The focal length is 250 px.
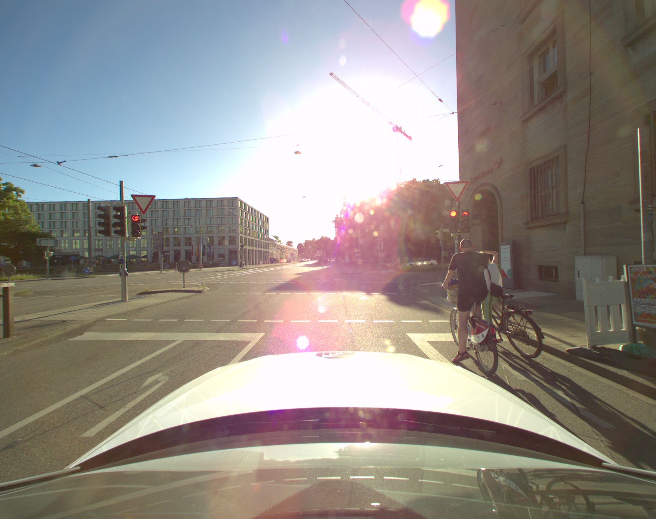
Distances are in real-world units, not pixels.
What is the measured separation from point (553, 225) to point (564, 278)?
1.80 m

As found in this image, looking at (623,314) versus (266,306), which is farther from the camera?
(266,306)

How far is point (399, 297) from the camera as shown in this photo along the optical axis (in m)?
10.1

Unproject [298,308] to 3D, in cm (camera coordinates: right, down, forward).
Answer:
(-111, 159, 791)

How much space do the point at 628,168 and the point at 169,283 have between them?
2251 cm

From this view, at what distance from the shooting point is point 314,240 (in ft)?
261

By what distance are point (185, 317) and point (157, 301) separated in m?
3.41

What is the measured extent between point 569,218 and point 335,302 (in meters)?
8.00

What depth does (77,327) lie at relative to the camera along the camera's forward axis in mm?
5684

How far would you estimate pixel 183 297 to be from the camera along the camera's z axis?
10135 mm

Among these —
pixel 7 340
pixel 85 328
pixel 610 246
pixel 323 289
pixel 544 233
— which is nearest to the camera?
pixel 7 340

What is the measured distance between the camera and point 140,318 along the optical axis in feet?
21.9

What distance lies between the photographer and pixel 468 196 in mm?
13678

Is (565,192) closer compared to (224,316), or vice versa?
(224,316)

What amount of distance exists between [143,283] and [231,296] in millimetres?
12571

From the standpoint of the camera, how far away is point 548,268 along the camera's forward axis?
868 cm

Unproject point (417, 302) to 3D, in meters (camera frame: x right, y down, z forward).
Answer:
(3.09, 1.59, 8.92)

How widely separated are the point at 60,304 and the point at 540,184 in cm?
1818

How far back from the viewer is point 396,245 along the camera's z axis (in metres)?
46.2

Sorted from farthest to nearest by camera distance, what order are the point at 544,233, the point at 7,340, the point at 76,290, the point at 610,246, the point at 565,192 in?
the point at 76,290 → the point at 544,233 → the point at 565,192 → the point at 610,246 → the point at 7,340

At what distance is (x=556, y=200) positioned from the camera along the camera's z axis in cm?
815

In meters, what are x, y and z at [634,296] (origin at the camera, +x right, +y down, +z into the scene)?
(4.42, 0.56, 3.60)

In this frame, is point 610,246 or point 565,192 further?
point 565,192
